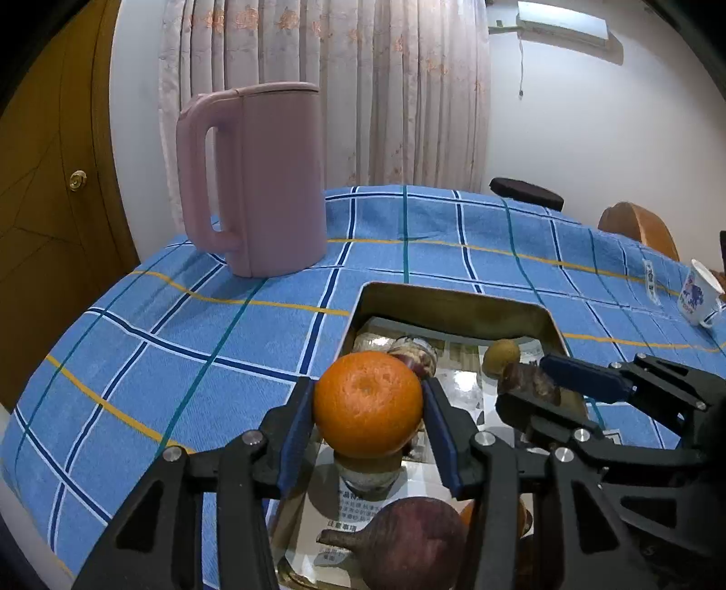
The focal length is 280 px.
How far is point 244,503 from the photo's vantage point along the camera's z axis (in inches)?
1.97

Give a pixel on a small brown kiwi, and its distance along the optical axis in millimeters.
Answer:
[500,356], 181 millimeters

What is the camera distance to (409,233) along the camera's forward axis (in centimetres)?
36.7

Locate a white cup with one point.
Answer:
[699,295]

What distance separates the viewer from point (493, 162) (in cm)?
211.7

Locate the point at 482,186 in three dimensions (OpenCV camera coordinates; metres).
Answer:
(1.095, -1.186, 2.268)

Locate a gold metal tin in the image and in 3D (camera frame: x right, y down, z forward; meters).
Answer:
(449,304), at (0.064, -0.006, 0.207)

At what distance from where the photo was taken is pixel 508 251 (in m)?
0.347

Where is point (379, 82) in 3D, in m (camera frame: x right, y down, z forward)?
(0.064, -1.089, 0.987)

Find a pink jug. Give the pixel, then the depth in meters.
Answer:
[259,182], 0.242 meters

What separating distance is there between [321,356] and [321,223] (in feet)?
0.586

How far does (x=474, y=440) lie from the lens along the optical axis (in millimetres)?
74

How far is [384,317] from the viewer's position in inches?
9.01

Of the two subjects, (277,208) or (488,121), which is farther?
(488,121)

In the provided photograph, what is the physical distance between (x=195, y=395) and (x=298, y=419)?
12.9cm

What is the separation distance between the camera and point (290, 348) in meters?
0.214

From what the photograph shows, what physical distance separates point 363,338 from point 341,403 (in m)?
0.119

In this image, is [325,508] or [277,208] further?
[277,208]

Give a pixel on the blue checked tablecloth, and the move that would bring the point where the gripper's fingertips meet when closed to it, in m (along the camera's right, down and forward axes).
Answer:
[182,341], offset (-0.162, -0.010, 0.077)

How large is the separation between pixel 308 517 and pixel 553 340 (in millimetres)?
194

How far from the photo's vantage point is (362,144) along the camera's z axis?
1.119 meters

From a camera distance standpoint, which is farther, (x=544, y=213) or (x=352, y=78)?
(x=352, y=78)
